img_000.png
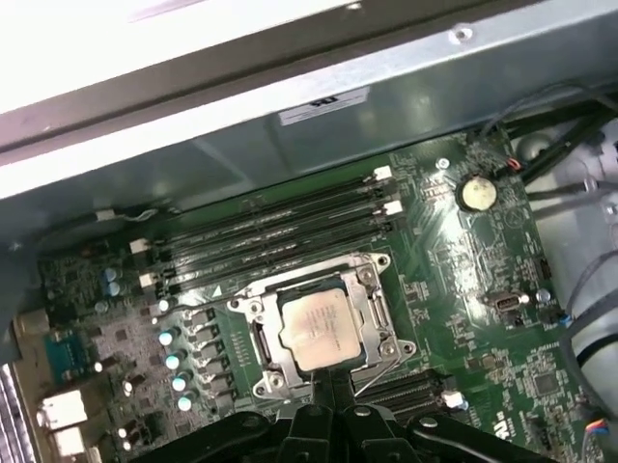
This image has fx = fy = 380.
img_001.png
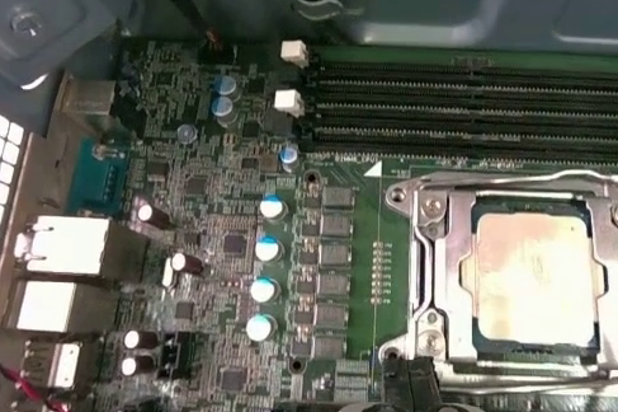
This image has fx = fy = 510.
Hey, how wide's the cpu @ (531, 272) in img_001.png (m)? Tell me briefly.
The physical width of the cpu @ (531, 272) in img_001.png comes out to 0.046 m.
